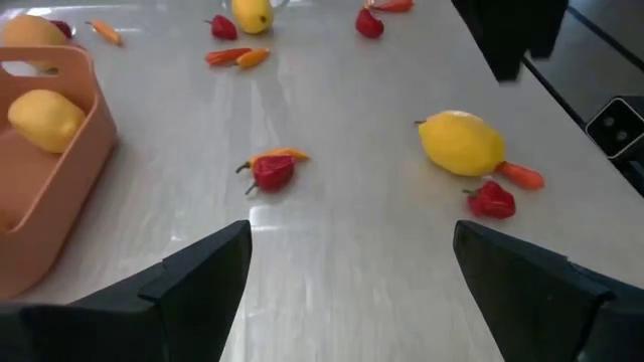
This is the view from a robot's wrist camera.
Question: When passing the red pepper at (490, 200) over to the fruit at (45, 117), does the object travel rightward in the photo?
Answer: no

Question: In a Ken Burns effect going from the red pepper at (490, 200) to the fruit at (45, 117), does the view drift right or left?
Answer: left

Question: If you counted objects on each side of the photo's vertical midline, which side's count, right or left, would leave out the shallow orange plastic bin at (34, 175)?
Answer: right

